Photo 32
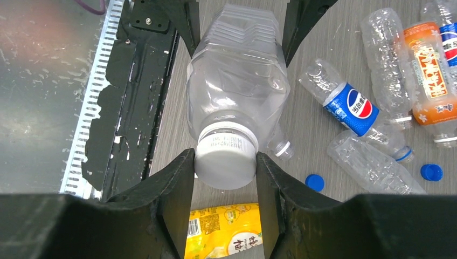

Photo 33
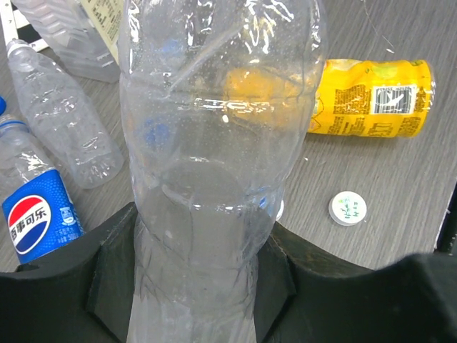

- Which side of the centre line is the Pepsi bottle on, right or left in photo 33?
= left
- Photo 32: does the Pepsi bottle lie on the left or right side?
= right
